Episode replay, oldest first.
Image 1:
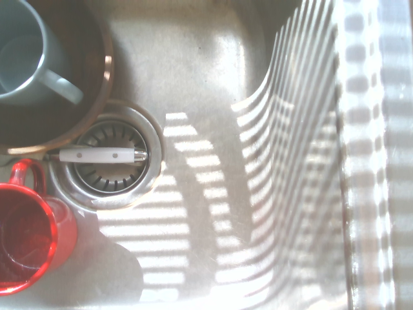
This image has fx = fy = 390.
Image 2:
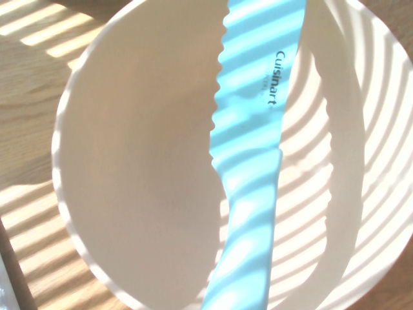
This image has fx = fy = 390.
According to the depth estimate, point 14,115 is 29.4 centimetres from the camera.
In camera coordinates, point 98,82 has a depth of 24.3 centimetres.
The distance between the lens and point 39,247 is 27.7 centimetres.
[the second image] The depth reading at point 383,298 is 26.1 centimetres.
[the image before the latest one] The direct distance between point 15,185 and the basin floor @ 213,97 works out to 20.1 centimetres.
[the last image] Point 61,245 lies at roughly 27.7 centimetres from the camera.
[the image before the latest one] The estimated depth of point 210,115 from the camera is 40.4 centimetres.
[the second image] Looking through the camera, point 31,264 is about 27.4 centimetres away.
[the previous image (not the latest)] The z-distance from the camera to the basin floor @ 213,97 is 40.5 centimetres.
